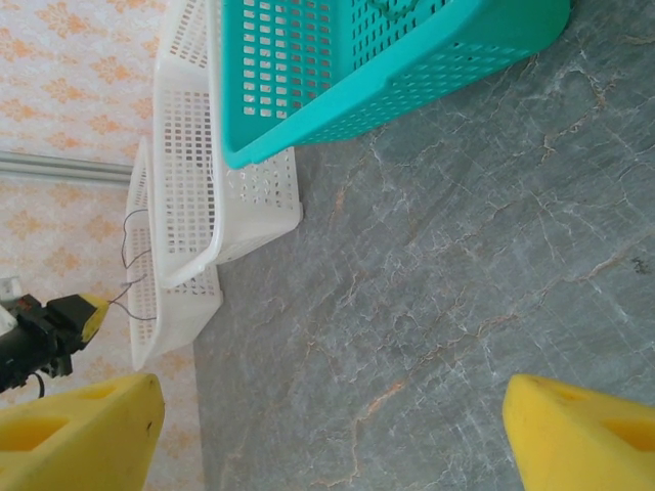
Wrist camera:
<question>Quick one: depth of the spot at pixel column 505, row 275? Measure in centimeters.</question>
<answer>23.0 centimeters</answer>
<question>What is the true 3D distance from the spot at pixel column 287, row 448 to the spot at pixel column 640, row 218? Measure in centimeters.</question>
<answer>40.8 centimeters</answer>
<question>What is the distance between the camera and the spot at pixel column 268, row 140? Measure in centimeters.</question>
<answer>25.2 centimeters</answer>
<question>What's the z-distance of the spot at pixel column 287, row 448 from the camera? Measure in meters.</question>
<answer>0.446 meters</answer>
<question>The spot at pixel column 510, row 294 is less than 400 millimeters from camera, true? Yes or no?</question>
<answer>yes</answer>
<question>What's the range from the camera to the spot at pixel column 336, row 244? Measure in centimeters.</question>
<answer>37.3 centimeters</answer>
